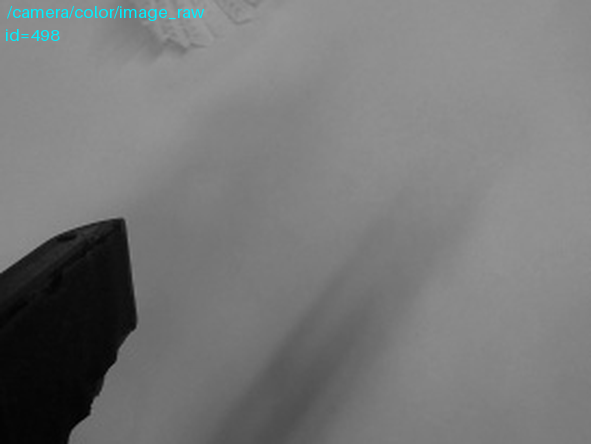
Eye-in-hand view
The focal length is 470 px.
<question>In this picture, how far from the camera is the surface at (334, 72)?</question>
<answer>From the lens, the surface at (334, 72) is about 22.2 cm away.</answer>
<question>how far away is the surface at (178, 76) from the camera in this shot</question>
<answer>The z-distance from the camera to the surface at (178, 76) is 22.1 cm.</answer>
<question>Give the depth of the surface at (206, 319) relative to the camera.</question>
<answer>The z-distance from the camera to the surface at (206, 319) is 19.4 cm.</answer>
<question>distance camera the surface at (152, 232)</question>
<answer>The surface at (152, 232) lies at roughly 20.3 cm from the camera.</answer>
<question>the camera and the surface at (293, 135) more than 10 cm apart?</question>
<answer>Yes</answer>
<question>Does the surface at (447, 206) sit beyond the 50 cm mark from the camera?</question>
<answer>No</answer>
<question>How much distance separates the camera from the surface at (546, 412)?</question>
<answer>Measured from the camera, the surface at (546, 412) is 18.4 cm away.</answer>
